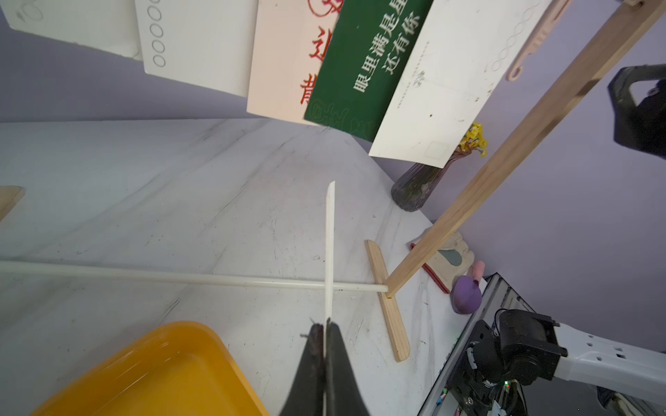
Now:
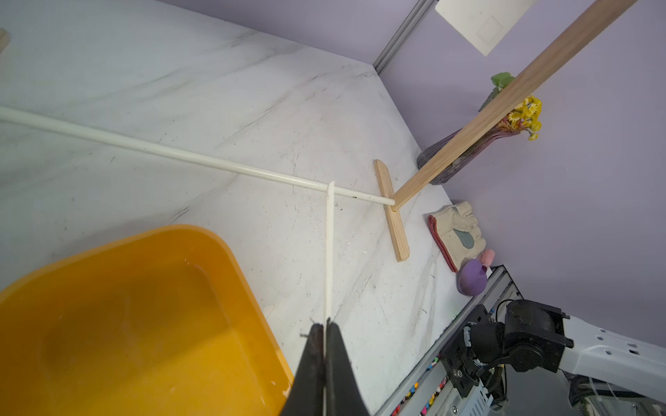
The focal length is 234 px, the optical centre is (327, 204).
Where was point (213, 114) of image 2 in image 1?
[193, 205]
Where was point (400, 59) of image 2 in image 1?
hidden
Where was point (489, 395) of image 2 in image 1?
[509, 415]
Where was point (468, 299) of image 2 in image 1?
[467, 317]
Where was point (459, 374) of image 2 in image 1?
[470, 402]
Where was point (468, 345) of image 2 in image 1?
[474, 367]
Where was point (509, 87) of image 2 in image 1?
hidden
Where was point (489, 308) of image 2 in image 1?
[491, 321]
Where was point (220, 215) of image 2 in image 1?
[208, 299]
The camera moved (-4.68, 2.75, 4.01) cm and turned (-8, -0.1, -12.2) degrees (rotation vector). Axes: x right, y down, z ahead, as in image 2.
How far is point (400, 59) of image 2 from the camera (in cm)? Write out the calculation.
Match in image 1: hidden, so can't triangulate
Depth ≈ 79.6 cm
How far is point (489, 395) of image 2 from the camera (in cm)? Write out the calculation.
Match in image 1: (509, 415)
Lens distortion: small, but non-square pixels can throw off triangulation
Depth ≈ 43.0 cm
